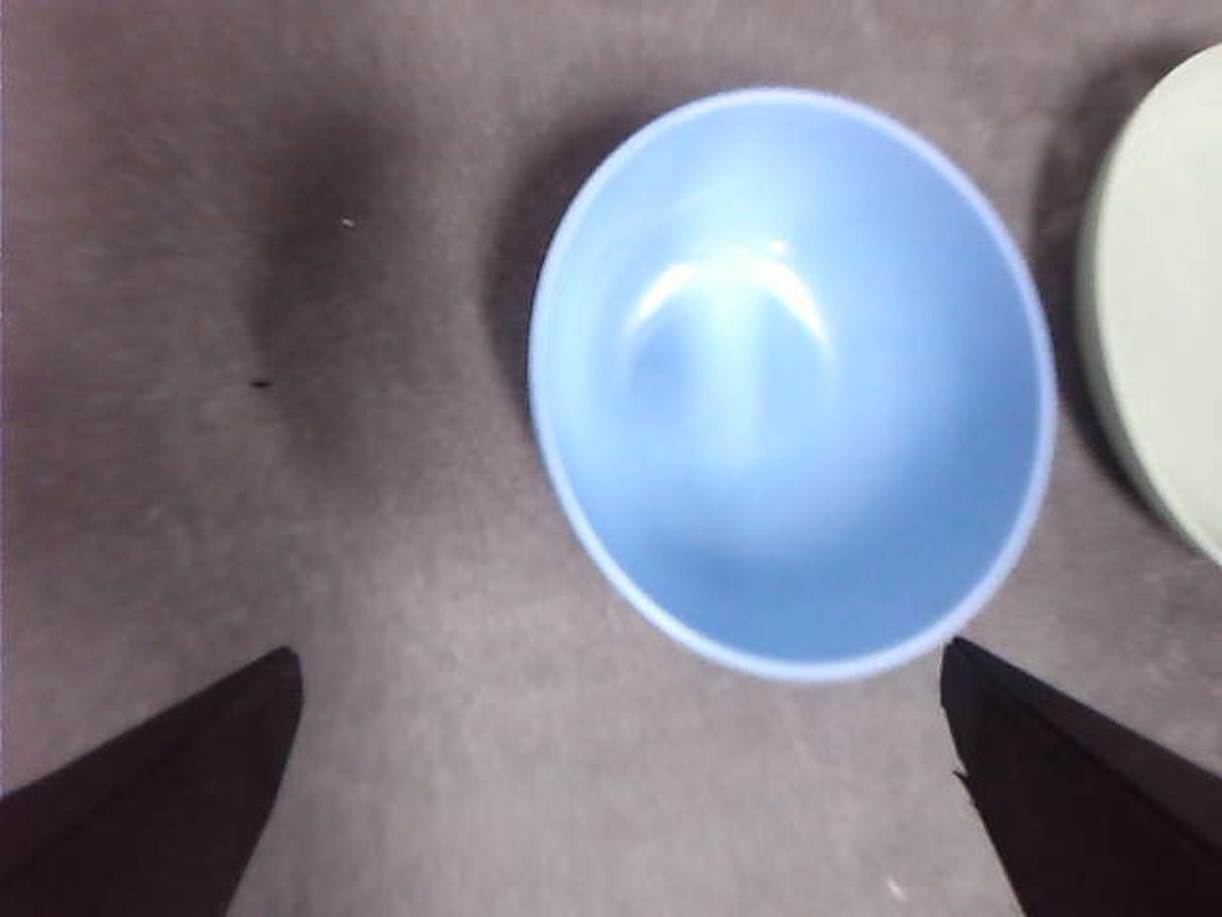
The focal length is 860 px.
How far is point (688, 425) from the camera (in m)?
0.25
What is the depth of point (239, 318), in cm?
21.6
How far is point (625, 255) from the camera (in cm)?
22.8
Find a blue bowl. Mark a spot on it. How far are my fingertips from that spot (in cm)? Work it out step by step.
Where the fingertips would meet: pixel (632, 667), depth ≈ 12.3 cm
Blue bowl: pixel (791, 362), depth ≈ 25.7 cm
Forward = object depth - fingertip depth = 25.7 - 12.3 = 13.4 cm
Right of the fingertips ≈ 4.8 cm
Down from the fingertips ≈ -5.9 cm
Straight-line distance = sqrt(forward^2 + right^2 + down^2) = sqrt(13.4^2 + 4.8^2 + (-5.9)^2) = 15.4 cm
